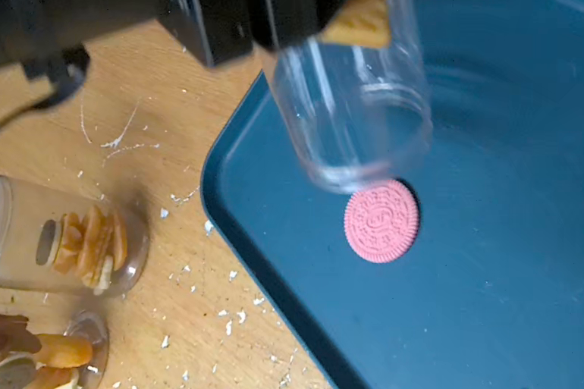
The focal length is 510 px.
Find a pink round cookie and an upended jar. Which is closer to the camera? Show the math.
Pink round cookie: pixel (384, 220), depth ≈ 27.1 cm
Upended jar: pixel (14, 233), depth ≈ 30.6 cm
Comparison: 27.1 < 30.6
Closer: pink round cookie
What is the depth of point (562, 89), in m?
0.24
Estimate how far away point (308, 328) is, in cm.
27.9
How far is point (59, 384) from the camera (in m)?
0.35
